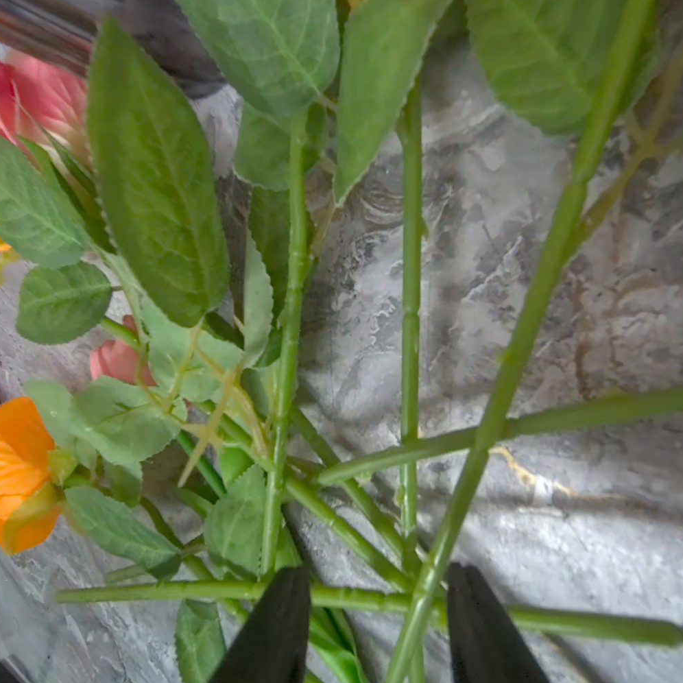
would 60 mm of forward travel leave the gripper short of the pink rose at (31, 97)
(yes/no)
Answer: yes
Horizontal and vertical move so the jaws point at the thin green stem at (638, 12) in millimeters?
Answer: right 46 / up 98
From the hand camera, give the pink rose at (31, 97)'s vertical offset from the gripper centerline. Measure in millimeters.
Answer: up 83
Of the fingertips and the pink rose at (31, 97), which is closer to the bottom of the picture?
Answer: the fingertips
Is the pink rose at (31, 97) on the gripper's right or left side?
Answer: left
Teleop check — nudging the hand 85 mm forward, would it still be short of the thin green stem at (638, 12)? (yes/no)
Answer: no
